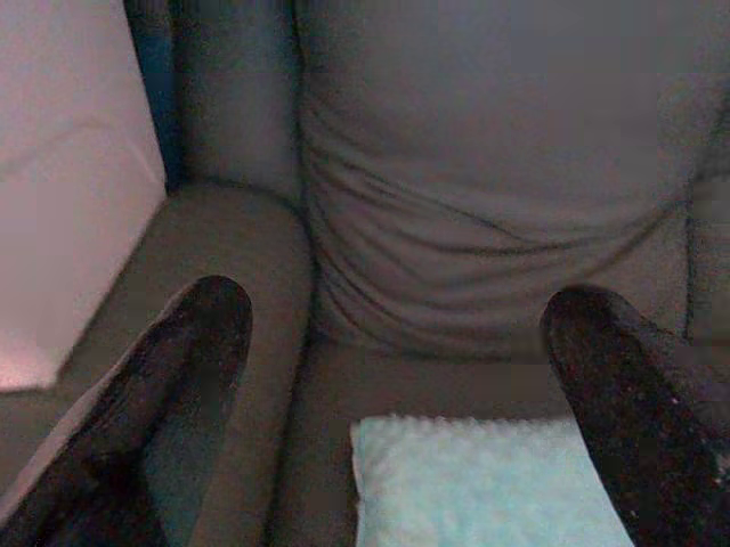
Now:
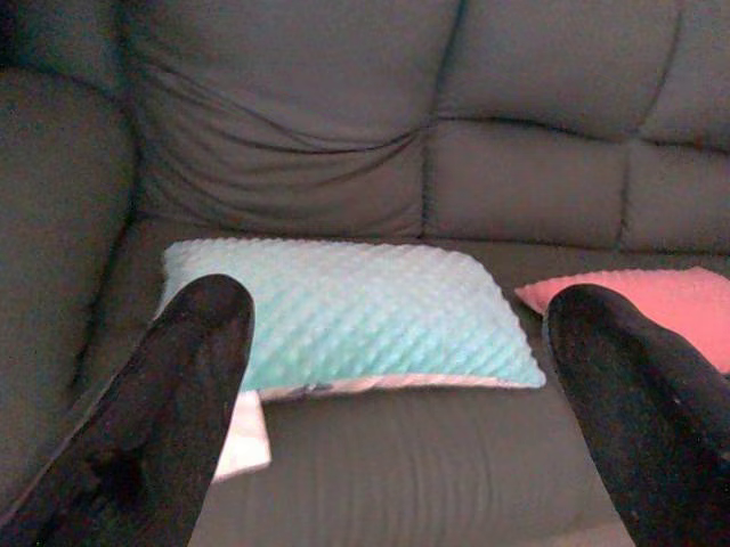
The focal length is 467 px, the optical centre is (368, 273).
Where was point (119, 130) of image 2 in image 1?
[295, 244]
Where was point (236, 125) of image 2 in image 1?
[434, 228]
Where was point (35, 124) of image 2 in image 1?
[205, 271]
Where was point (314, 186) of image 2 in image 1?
[534, 295]
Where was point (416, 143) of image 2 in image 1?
[677, 214]
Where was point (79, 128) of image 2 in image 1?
[252, 260]
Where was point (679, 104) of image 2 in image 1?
out of view
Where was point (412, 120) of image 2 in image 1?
[677, 186]
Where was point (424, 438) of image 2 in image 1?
out of view
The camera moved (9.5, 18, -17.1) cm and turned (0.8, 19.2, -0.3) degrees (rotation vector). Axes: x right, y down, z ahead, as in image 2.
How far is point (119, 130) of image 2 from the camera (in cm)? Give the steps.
In image 1: (295, 244)
Lens distortion: small
Without the rotation = (295, 244) rotated by (-0.8, -19.2, 0.3) degrees = (119, 247)
Parallax in y = 247 - 130 = 117 px
Pixels from centre = 247 - 273 = -26 px
Depth = (focal length * move down - pixels from centre * move ahead) / parallax = (467 * 18 - (-26) * (-17.1)) / 117 = (8406 - 444.6) / 117 = 7961.4 / 117 = 68.0 cm
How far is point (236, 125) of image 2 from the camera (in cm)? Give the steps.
In image 1: (434, 228)
Lens distortion: small
Without the rotation = (434, 228) rotated by (-0.8, -19.2, 0.3) degrees = (276, 234)
Parallax in y = 234 - 125 = 109 px
Pixels from centre = 234 - 273 = -39 px
Depth = (focal length * move down - pixels from centre * move ahead) / parallax = (467 * 18 - (-39) * (-17.1)) / 109 = (8406 - 666.9) / 109 = 7739.1 / 109 = 71.0 cm
